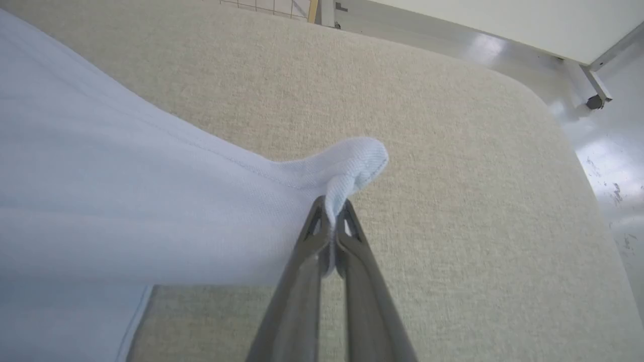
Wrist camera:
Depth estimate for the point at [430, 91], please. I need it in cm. 24.3cm
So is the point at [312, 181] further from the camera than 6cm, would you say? yes
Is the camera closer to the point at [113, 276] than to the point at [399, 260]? yes
